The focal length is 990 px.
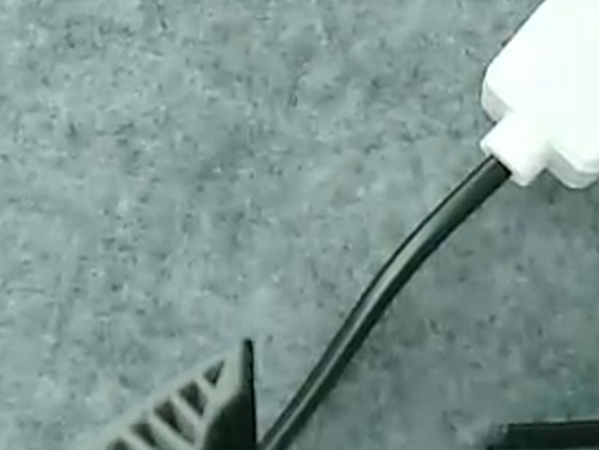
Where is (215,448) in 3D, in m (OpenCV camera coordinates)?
(-0.009, 0.024, 0.108)

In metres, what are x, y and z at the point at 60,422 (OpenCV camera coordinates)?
(-0.040, 0.033, 0.168)

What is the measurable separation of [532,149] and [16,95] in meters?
0.09

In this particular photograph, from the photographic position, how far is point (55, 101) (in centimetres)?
17.4

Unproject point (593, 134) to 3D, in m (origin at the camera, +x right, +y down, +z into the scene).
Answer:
(0.044, -0.014, 0.147)

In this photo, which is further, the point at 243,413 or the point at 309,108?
the point at 309,108

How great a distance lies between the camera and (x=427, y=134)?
17.4 centimetres

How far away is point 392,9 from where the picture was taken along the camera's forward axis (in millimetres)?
177

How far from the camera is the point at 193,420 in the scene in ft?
0.36

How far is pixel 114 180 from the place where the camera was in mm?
173

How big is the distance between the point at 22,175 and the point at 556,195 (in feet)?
0.30

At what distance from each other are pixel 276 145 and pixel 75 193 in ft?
0.12

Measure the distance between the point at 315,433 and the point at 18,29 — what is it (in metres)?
0.09

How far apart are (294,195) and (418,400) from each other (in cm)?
4.1

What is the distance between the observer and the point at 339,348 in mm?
158

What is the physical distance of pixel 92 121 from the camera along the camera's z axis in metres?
0.17

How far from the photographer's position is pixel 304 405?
6.33 inches

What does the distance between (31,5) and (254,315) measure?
0.07m

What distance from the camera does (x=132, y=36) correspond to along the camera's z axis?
0.18m

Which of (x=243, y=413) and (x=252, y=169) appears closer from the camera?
(x=243, y=413)
